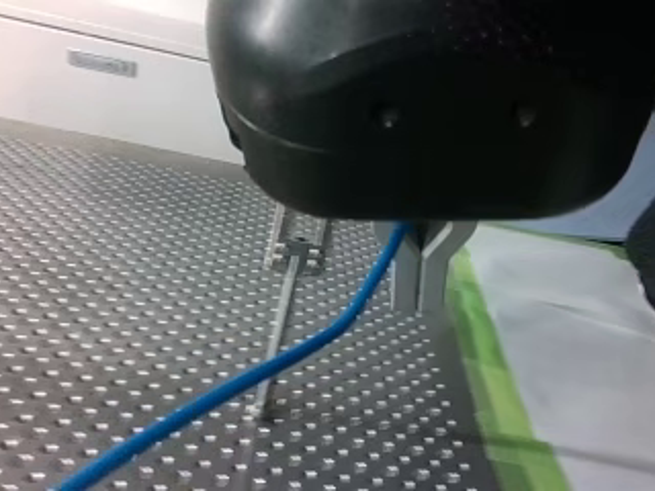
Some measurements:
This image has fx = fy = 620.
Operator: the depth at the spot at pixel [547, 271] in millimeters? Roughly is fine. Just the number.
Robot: 724
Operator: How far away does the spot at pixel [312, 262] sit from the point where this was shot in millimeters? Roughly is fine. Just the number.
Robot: 352
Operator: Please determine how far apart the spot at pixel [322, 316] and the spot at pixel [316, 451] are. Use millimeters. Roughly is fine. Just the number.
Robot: 156
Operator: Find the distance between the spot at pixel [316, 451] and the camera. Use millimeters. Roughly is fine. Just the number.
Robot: 374
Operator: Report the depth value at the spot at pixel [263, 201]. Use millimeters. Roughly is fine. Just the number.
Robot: 710
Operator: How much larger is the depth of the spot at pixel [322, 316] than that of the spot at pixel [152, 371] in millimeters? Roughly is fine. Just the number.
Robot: 105
